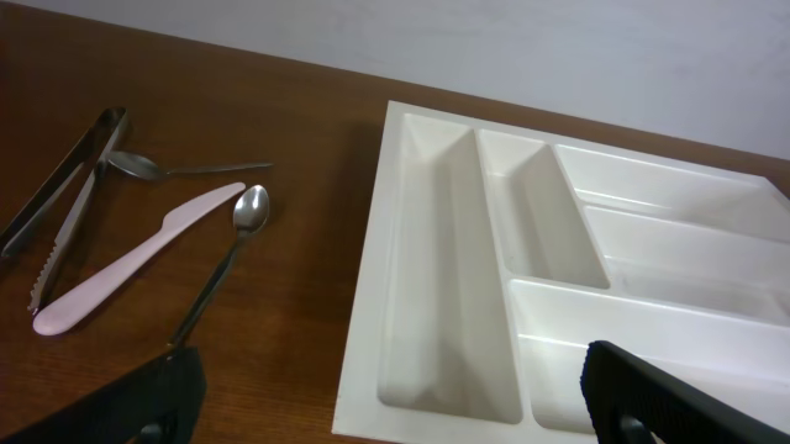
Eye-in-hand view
[request] If the thin metal handle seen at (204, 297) is the target, which direction of camera turn would worsen the aim, left or right?
[reply] Right
[request] Moving the thin metal handle which way, left or right, would make it more off-centre in the picture?
[reply] Left
